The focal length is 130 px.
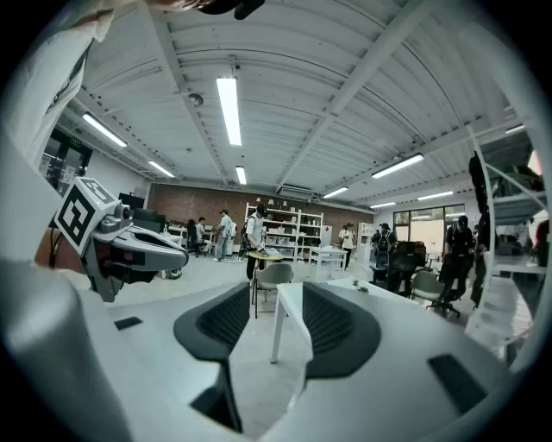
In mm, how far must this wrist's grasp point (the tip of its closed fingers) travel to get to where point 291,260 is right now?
5054

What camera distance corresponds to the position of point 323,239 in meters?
5.04

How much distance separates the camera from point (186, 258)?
165 millimetres

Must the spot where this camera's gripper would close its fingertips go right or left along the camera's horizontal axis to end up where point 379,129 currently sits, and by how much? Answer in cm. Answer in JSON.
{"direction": "right", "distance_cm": 169.6}

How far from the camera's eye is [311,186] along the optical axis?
463.2 centimetres

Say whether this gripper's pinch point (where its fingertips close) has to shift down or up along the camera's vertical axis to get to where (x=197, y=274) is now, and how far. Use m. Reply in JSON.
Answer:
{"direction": "down", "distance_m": 1.142}

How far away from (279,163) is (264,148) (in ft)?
2.50

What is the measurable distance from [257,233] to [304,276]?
195.3 centimetres

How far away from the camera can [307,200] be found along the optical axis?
16.635ft

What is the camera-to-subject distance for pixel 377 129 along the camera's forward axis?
5.010 feet

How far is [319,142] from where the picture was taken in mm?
2213

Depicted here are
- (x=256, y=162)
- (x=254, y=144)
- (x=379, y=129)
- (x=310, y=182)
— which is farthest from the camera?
(x=310, y=182)

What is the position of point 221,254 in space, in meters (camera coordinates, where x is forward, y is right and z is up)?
(3.762, -1.681, -1.093)

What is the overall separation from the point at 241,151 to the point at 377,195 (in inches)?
196.53

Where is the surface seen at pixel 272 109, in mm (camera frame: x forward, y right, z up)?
(1566, -41, 1598)

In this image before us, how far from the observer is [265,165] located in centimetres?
345.6

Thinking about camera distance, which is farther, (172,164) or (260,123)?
(172,164)

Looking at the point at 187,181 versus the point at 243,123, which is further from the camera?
the point at 187,181

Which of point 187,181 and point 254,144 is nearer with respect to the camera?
point 254,144

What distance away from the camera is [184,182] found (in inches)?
170.15

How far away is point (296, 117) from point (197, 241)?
3.80 metres

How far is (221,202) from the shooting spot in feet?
15.43

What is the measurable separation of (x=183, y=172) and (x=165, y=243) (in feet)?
17.59

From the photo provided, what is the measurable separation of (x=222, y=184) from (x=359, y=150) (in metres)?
4.48

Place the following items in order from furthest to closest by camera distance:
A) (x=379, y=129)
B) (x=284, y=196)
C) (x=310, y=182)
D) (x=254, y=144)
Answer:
1. (x=284, y=196)
2. (x=310, y=182)
3. (x=254, y=144)
4. (x=379, y=129)

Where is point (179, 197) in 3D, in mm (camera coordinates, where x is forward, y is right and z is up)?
(4334, -3711, 833)

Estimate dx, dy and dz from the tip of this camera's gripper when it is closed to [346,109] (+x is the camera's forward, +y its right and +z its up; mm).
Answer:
(1244, 984, 1572)
